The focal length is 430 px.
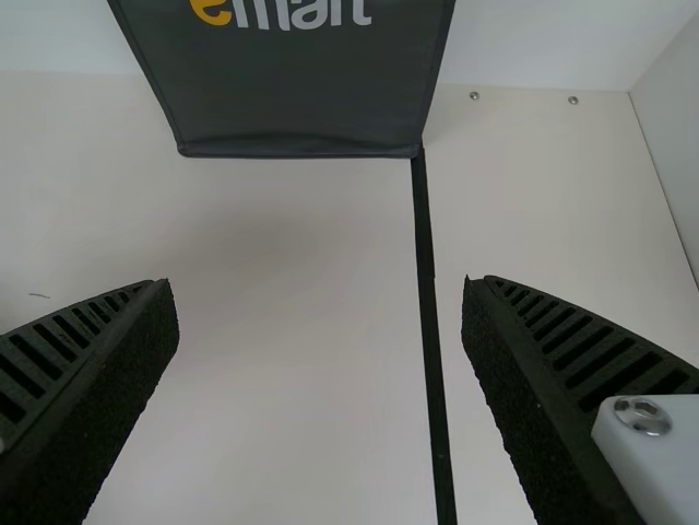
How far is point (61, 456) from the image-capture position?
0.07m

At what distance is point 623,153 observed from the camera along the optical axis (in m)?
0.56

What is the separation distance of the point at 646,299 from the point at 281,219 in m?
0.42

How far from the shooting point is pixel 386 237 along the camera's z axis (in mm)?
489

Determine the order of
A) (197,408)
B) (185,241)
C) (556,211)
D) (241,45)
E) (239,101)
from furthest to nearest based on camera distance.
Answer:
(556,211)
(185,241)
(239,101)
(197,408)
(241,45)

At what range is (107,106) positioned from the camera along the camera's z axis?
21.81 inches

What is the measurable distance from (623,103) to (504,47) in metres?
0.20

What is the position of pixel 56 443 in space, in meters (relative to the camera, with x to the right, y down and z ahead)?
(-0.046, 0.028, 0.066)

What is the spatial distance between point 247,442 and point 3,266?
1.074 ft

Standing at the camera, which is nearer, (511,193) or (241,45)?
(241,45)

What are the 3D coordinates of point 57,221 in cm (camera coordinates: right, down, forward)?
(-33.2, -4.6, 48.1)

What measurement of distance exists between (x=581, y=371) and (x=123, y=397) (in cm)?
8.9

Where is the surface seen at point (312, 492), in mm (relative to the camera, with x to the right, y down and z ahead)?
(-33, 205, 379)

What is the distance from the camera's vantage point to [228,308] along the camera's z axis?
446 mm

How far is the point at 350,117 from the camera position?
471 millimetres

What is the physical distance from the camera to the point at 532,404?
0.08 meters

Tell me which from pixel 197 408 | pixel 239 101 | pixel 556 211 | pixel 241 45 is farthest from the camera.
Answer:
pixel 556 211

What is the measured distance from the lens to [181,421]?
0.40m

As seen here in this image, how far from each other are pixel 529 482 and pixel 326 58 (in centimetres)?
39.4

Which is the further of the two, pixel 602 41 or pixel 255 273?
pixel 602 41

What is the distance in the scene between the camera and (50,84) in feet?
1.85

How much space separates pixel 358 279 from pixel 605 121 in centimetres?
41.5

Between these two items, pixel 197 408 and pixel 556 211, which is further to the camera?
pixel 556 211
